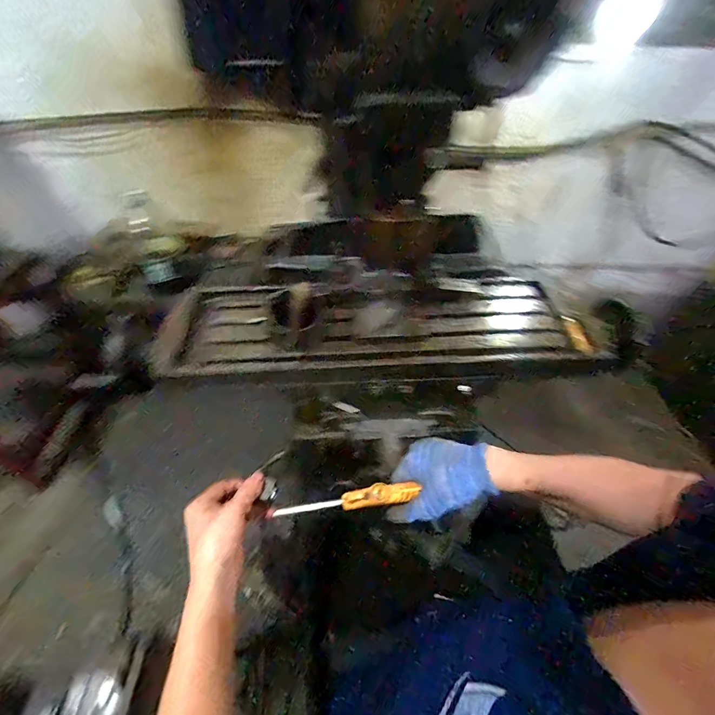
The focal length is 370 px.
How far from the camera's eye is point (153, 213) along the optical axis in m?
1.48

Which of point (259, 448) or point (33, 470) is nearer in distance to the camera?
point (259, 448)

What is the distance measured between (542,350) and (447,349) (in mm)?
172

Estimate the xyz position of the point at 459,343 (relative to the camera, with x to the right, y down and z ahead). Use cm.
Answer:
(18.6, -2.5, 66.7)

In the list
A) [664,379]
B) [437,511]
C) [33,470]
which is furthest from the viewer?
[33,470]

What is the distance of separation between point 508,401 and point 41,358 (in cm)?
165.6

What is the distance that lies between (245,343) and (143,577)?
969 millimetres

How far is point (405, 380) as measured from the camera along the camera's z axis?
67.9cm

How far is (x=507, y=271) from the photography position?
81.7 cm

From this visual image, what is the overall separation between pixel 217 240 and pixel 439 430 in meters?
1.27

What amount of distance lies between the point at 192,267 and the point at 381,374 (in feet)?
4.04

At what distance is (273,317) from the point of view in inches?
27.30

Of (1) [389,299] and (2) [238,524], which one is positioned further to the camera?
(1) [389,299]

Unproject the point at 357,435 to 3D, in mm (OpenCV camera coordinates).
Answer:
(1, 158, 751)

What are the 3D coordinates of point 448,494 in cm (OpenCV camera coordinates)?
(9.4, 14.2, 38.0)

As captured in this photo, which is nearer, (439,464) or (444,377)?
(439,464)

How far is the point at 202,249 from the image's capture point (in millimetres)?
1556

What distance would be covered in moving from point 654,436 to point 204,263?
1.58 metres

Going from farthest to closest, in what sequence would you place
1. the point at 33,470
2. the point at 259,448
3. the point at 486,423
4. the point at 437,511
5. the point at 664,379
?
the point at 33,470 > the point at 259,448 > the point at 486,423 > the point at 664,379 > the point at 437,511

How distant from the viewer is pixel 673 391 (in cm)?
58.3

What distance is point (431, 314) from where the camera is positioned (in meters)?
0.73

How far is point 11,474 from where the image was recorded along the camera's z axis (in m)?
1.30

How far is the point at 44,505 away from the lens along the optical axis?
1383mm
